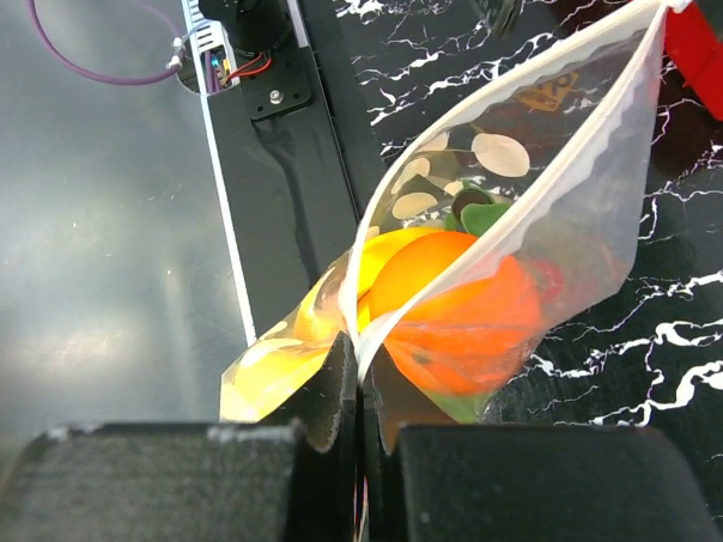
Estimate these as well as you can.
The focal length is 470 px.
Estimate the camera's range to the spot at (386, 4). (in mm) Maybe 497 mm.
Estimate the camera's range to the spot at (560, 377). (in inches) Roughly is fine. Close to 15 in.
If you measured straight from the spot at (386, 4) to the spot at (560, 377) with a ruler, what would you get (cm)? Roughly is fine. Roughly 41 cm in a straight line.
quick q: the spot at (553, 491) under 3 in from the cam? yes
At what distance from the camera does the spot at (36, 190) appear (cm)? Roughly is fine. Estimated at 52 cm.
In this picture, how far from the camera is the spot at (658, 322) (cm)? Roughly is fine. The camera is 38 cm from the spot at (658, 322).
